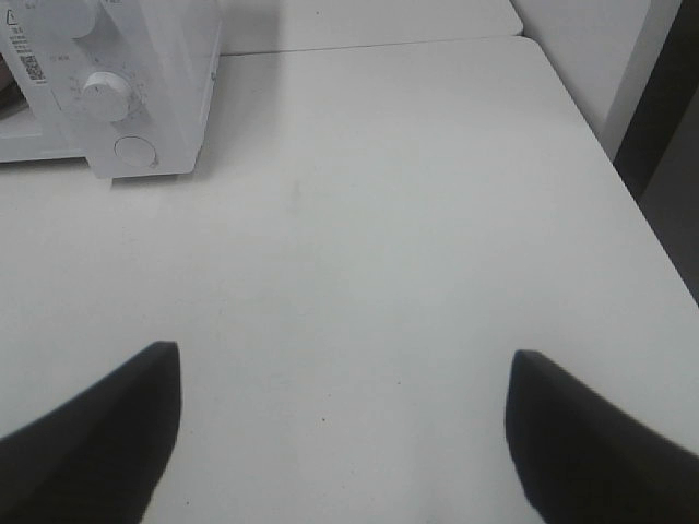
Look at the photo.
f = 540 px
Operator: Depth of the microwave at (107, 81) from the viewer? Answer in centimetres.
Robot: 43.4 centimetres.
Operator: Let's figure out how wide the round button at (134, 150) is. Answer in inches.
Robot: 1.4 inches.
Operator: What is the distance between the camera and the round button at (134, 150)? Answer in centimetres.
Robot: 49.5 centimetres.
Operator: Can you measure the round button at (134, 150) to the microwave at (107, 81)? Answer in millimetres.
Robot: 75 millimetres.
